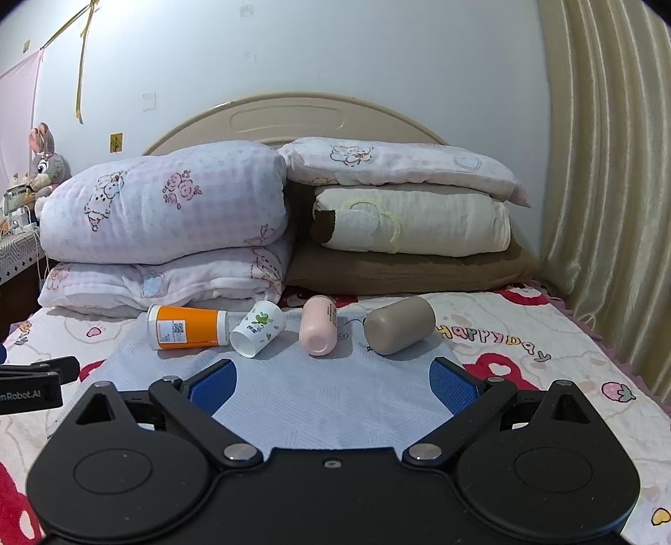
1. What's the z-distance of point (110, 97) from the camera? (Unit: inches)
37 in
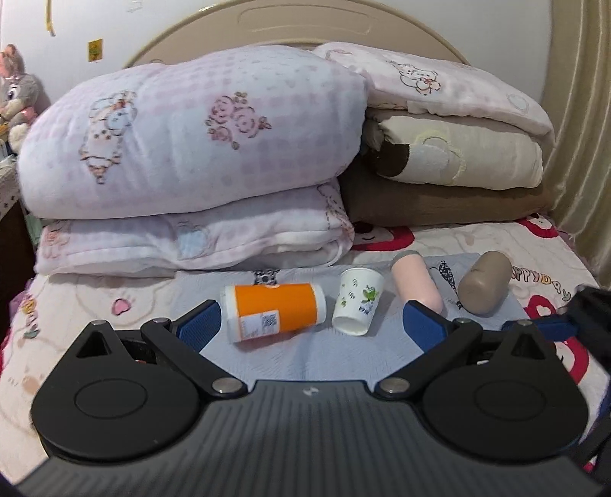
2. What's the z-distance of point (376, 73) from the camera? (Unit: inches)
18 in
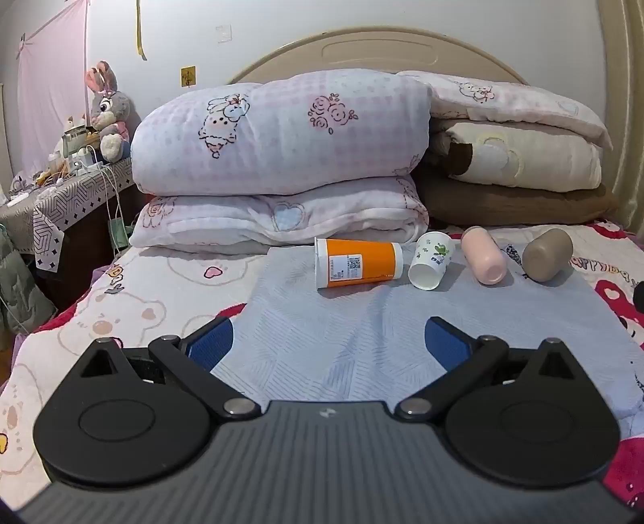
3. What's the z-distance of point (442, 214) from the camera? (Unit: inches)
26 in
